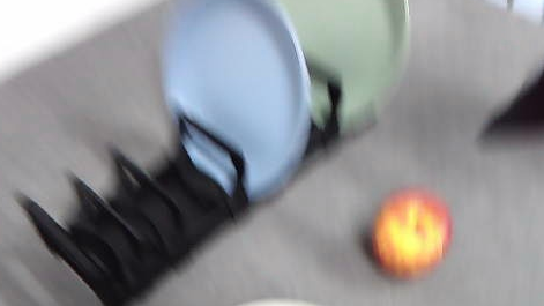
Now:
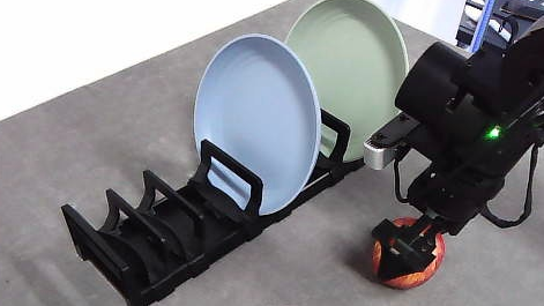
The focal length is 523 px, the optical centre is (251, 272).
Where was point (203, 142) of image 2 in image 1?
[179, 113]
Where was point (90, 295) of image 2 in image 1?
[63, 297]
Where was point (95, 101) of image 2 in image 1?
[62, 70]
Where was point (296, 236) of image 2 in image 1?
[289, 217]
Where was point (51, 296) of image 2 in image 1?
[20, 300]
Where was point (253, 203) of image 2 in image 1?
[239, 185]
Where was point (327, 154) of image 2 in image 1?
[321, 124]
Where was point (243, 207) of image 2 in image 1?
[228, 188]
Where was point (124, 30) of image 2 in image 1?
out of view
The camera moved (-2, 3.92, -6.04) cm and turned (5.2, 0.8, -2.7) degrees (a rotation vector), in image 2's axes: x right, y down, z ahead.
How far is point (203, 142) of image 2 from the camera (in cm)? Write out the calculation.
In image 1: (179, 113)
Lens distortion: small
Without the rotation = (179, 113) rotated by (-5.2, -0.8, 2.7) degrees = (180, 160)
Shift in x = 180 - 203 = -23 px
Pixels from centre = 180 - 251 = -71 px
Depth = (focal length · move right - pixels from centre · move ahead) / shift = (523 · (-2) - (-71) · (-6.04)) / (-23) = (-1046 - 428.84) / (-23) = -1474.84 / (-23) = 64.1 cm
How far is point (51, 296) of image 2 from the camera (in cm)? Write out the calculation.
In image 1: (20, 300)
Lens distortion: small
Without the rotation = (20, 300) rotated by (-5.2, -0.8, 2.7) degrees = (7, 337)
Shift in x = 7 - 51 = -44 px
Pixels from centre = 7 - 251 = -244 px
Depth = (focal length · move right - pixels from centre · move ahead) / shift = (523 · (-2) - (-244) · (-6.04)) / (-44) = (-1046 - 1473.76) / (-44) = -2519.76 / (-44) = 57.3 cm
